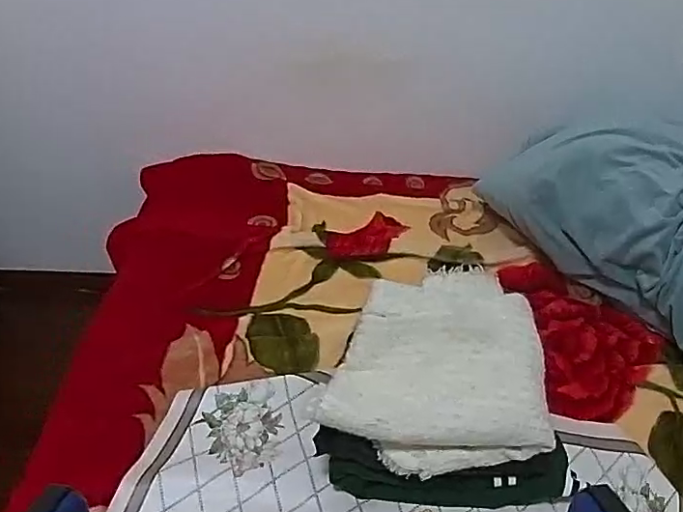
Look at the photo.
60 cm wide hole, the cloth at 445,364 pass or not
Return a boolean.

true

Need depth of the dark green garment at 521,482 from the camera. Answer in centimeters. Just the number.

79.0

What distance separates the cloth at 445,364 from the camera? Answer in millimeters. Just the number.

776

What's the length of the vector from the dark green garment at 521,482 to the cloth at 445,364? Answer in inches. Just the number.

8.4

